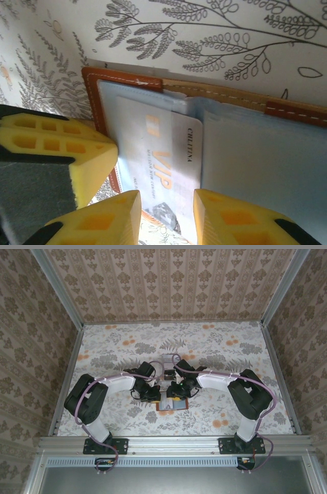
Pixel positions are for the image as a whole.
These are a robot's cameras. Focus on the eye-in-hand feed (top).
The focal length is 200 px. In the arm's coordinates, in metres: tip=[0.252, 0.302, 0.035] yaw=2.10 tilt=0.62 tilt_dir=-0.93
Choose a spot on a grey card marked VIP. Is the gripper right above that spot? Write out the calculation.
Grey card marked VIP: at (164, 153)
Spot straight below the gripper: (183, 178)
Error right in the image ~ -0.012 m
Error up in the image ~ 0.012 m
Image right, in the arm's axes = (cos(yaw), sin(yaw)) = (cos(2.10), sin(2.10)) = (-0.505, 0.863)
Image up, in the arm's axes = (-sin(yaw), cos(yaw)) = (-0.863, -0.505)
Move = error right * image right + error up * image up = -0.012 * (-0.505, 0.863) + 0.012 * (-0.863, -0.505) = (-0.004, -0.016) m
Goal = tip + move = (0.252, 0.302) + (-0.004, -0.016) = (0.248, 0.286) m
Distance to move = sqrt((-0.004)**2 + (-0.016)**2) = 0.016 m
Lined up (within 0.02 m)? 0.016 < 0.02, so yes
